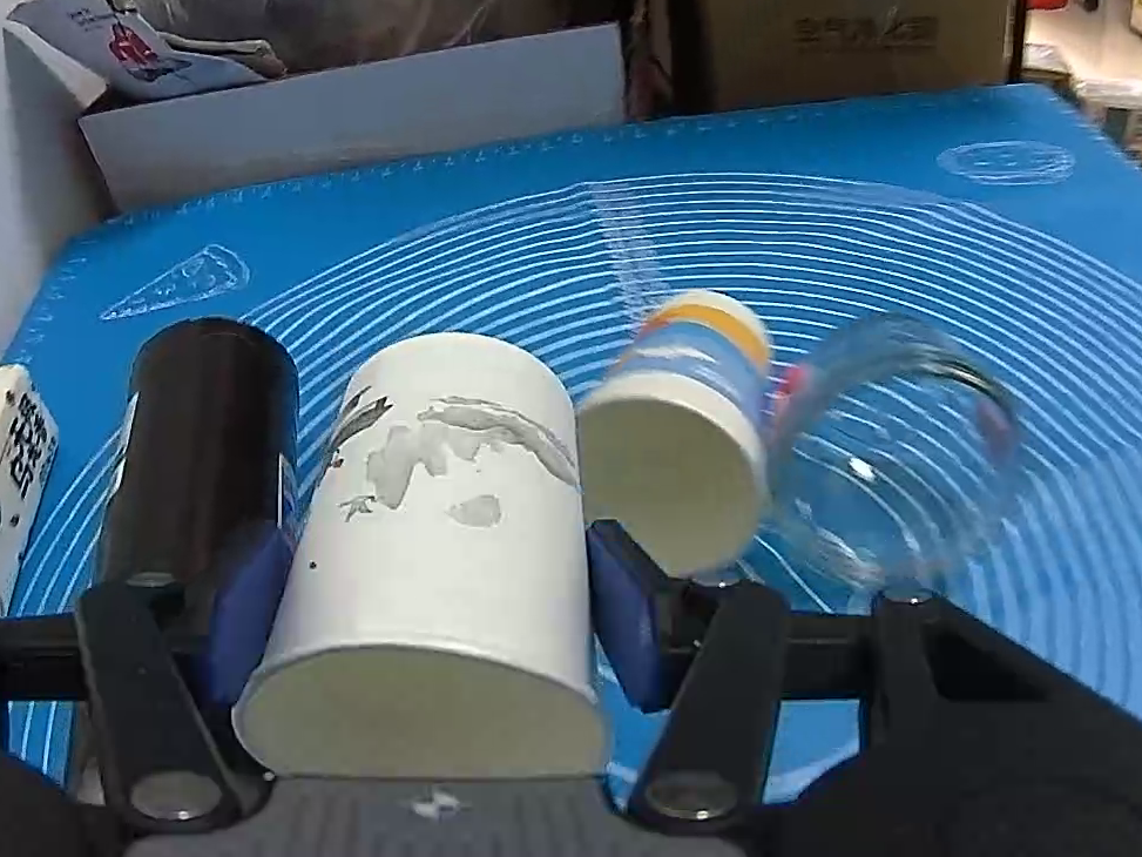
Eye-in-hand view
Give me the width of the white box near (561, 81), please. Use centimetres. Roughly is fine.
6
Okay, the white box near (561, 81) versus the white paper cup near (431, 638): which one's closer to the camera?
white paper cup
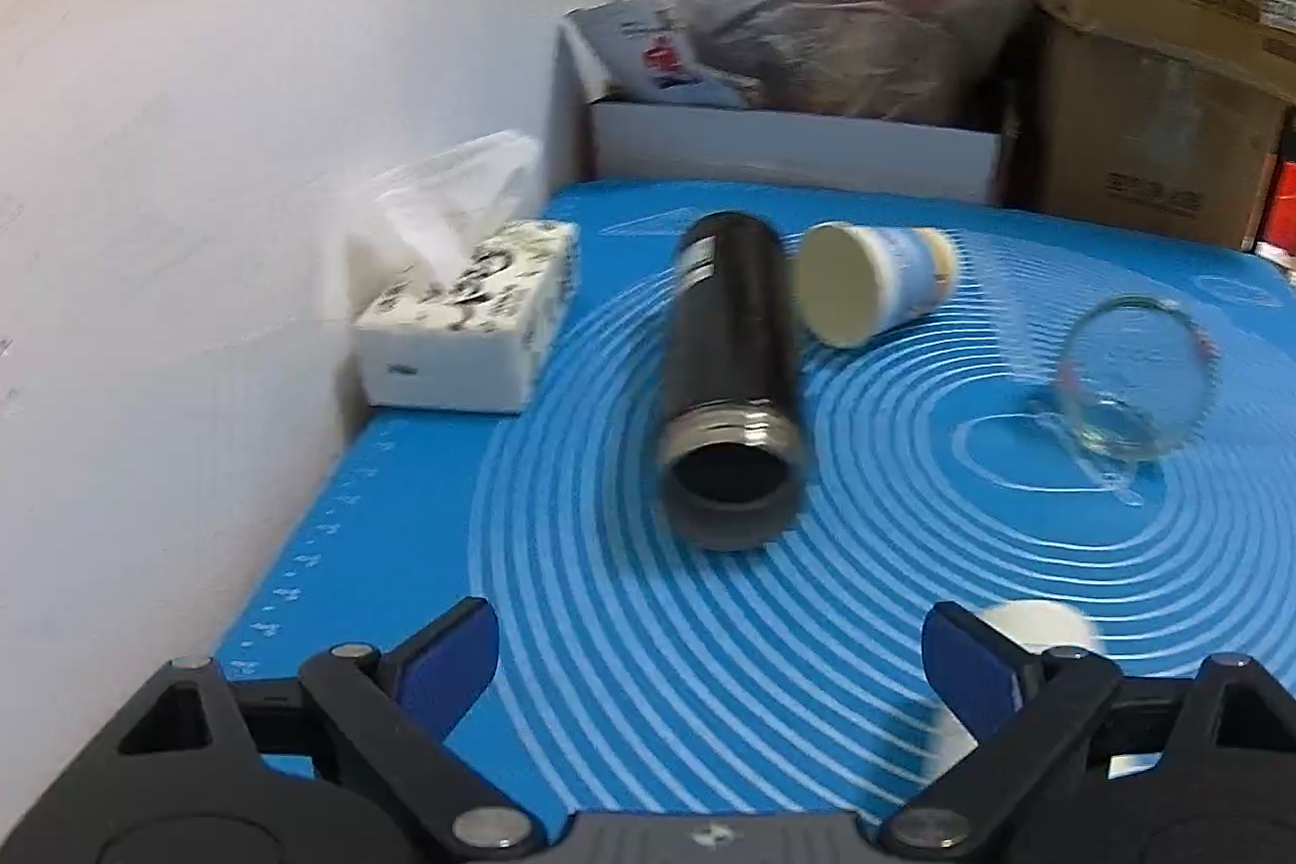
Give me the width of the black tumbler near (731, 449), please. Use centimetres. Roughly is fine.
5
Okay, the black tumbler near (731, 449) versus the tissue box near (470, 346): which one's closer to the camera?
black tumbler
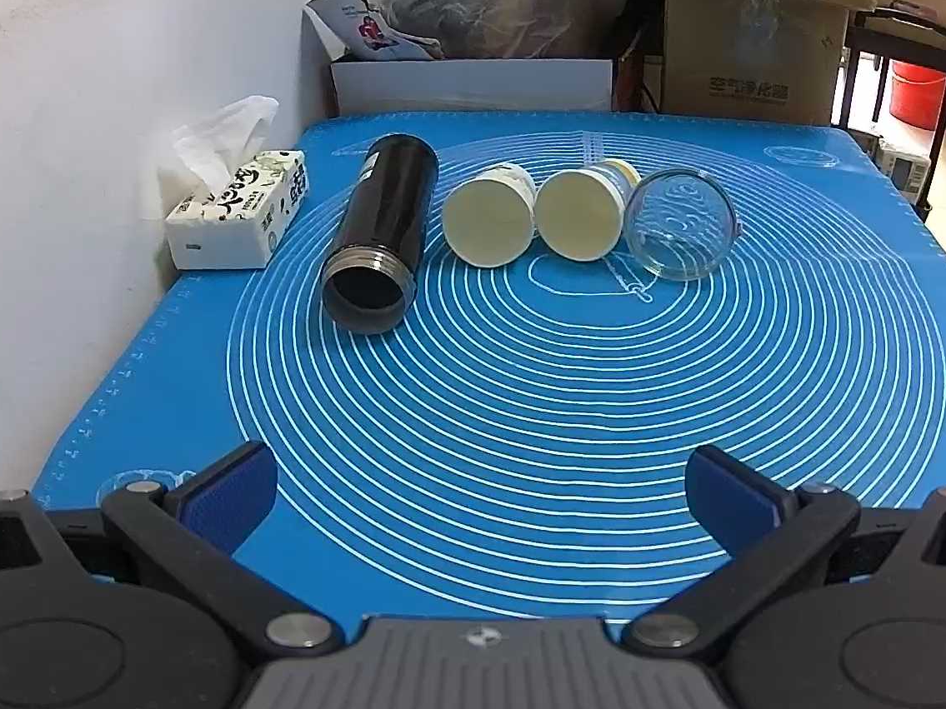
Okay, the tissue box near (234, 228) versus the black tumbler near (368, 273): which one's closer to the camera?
black tumbler
